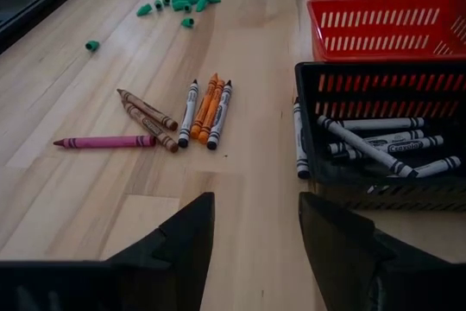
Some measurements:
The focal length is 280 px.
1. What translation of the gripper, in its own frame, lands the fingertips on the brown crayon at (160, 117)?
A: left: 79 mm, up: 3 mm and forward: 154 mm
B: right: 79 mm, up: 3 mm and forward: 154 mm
A
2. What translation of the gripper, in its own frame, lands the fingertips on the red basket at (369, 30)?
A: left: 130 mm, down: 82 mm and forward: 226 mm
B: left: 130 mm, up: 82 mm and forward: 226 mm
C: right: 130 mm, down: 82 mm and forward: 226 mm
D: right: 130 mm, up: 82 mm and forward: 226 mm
D
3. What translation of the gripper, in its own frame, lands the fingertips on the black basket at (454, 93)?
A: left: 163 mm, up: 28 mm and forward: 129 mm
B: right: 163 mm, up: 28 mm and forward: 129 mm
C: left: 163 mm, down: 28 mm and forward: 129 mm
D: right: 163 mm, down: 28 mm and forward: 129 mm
B
